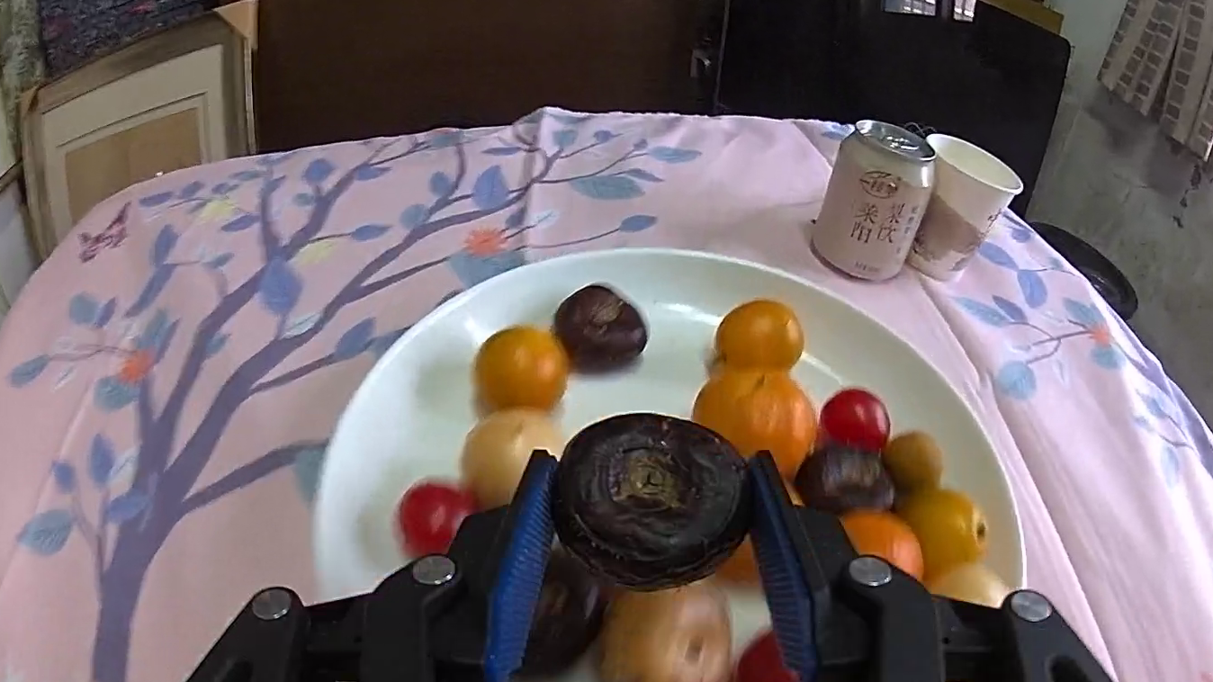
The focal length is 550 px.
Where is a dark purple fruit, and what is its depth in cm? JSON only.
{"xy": [645, 494], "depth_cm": 11.0}
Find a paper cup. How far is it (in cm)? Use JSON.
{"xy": [974, 185], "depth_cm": 29.2}
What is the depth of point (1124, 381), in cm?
26.7
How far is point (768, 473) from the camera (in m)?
0.110
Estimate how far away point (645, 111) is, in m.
1.008
